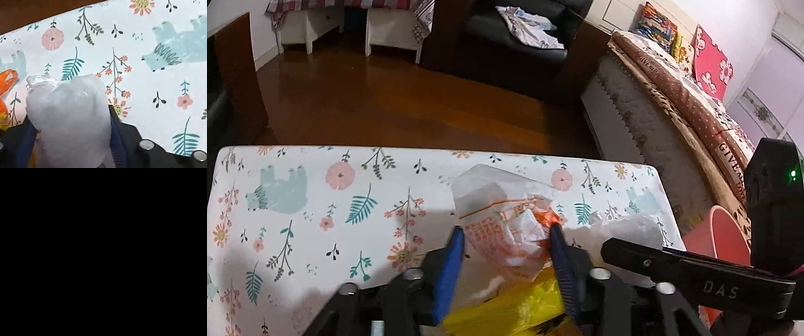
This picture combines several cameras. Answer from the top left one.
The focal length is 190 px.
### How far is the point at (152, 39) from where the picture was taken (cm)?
Somewhere near 14.1 cm.

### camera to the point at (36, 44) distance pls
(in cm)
About 17.0 cm.

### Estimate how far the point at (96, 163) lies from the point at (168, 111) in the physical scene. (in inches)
Estimated: 2.4 in.

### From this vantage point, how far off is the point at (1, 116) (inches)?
The point at (1, 116) sits about 5.0 in away.

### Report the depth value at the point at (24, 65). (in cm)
The depth is 17.1 cm.

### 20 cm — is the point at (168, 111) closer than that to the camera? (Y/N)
Y

